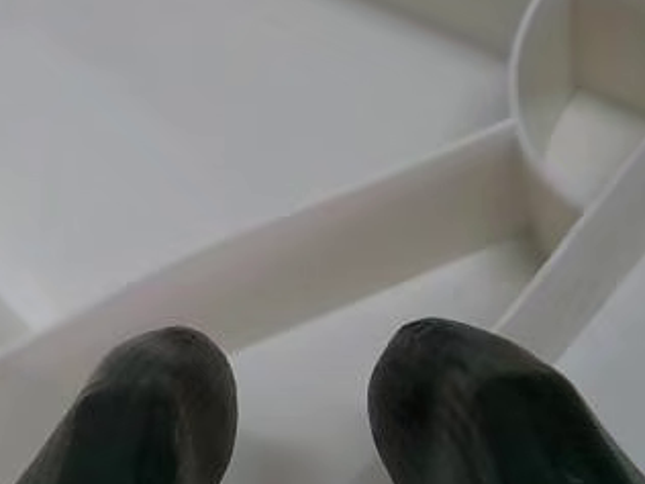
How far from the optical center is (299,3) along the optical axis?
18.0 centimetres

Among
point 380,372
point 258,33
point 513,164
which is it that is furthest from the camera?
point 258,33

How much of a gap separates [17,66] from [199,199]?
72 millimetres

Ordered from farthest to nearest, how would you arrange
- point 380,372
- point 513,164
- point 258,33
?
point 258,33 > point 513,164 > point 380,372

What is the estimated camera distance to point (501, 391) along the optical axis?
0.076m

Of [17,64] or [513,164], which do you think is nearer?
[513,164]

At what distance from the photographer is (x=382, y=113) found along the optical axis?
0.157 metres

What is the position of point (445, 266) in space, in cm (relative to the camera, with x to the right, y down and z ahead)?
(2.0, 0.4, 14.0)

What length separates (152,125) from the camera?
17.8 cm

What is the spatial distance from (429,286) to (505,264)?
0.012m

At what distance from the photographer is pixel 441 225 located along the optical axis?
0.138m

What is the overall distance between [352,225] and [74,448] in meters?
0.076

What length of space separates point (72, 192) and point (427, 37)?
0.079 metres

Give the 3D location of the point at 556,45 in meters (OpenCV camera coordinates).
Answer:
(0.038, -0.032, 0.147)

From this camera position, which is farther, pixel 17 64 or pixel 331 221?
pixel 17 64

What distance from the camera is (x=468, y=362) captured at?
83mm

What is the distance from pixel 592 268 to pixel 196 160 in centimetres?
8.0

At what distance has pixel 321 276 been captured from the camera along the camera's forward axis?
140 millimetres

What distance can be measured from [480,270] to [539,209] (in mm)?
13

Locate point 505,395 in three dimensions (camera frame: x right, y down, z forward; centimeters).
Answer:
(1.6, 1.3, 7.5)

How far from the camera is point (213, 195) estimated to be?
16.3cm

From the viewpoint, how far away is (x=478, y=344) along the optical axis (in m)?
0.087

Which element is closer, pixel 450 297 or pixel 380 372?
pixel 380 372
